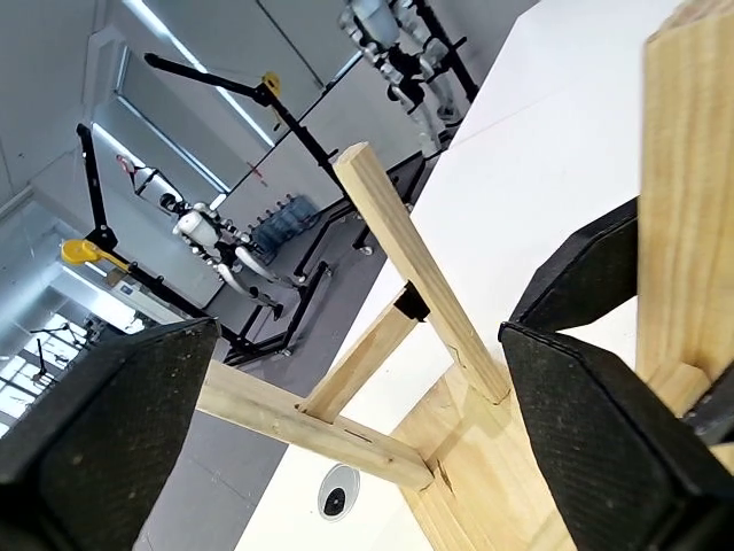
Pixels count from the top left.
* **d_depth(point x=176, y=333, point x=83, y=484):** 2.8 centimeters
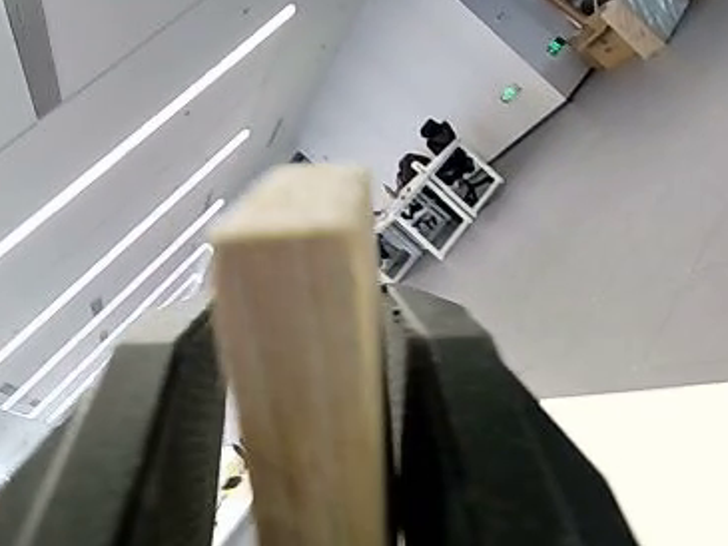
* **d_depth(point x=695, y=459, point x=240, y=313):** 51.0 centimeters
